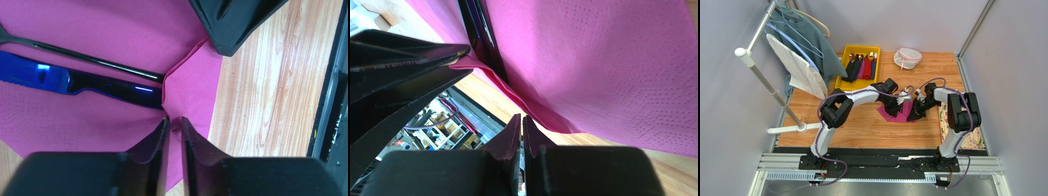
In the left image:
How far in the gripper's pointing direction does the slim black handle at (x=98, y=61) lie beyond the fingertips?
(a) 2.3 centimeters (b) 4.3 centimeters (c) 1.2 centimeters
a
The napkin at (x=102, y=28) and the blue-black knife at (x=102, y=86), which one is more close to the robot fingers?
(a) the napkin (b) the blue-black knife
b
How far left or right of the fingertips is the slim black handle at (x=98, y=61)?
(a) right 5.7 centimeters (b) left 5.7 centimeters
b
